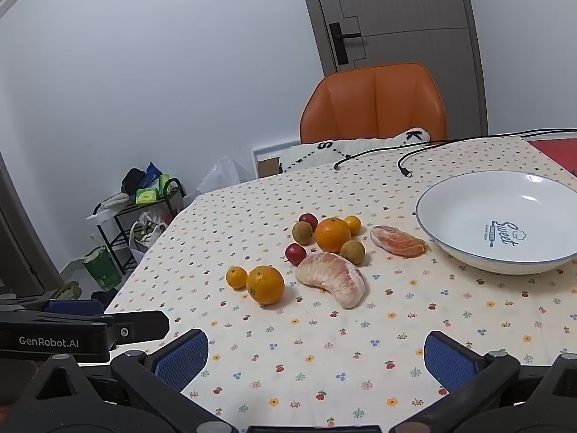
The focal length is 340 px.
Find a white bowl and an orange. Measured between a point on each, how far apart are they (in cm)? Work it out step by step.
White bowl: at (514, 223), depth ≈ 34.6 cm
Orange: at (265, 282), depth ≈ 32.4 cm
Offset in the image plane ≈ 28.7 cm
Depth offset = 34.6 - 32.4 = 2.2 cm
Distance = sqrt(offset in the image plane^2 + depth offset^2) = sqrt(28.7^2 + 2.2^2) = 28.8 cm
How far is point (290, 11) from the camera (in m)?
1.456
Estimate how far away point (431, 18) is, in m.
1.423
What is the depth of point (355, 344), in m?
0.272
